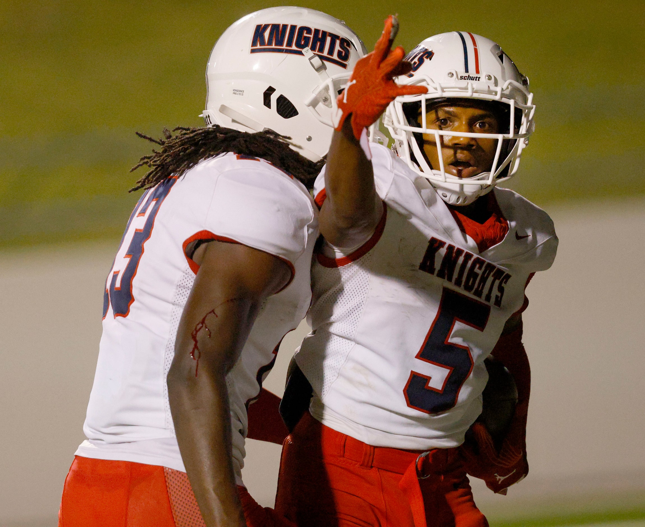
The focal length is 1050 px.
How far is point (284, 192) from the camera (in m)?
1.627
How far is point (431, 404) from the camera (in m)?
1.856
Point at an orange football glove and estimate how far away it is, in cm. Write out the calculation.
Position in the image: (375, 83)
Edge pixels: (354, 136), (398, 21)
Apparent size = sqrt((398 - 354)^2 + (136 - 21)^2) = 123 px
Actual size: about 17.2 cm
Distance from the camera = focal length * actual size / apparent size = 1050 * 17.2 / 123 = 146.8 cm
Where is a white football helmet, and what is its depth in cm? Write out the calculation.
Position in the image: (462, 81)
Edge pixels: (460, 31), (463, 204)
Apparent size = sqrt((463 - 460)^2 + (204 - 31)^2) = 173 px
Actual size: about 32.0 cm
Distance from the camera = focal length * actual size / apparent size = 1050 * 32.0 / 173 = 194.2 cm
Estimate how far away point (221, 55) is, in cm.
199.1
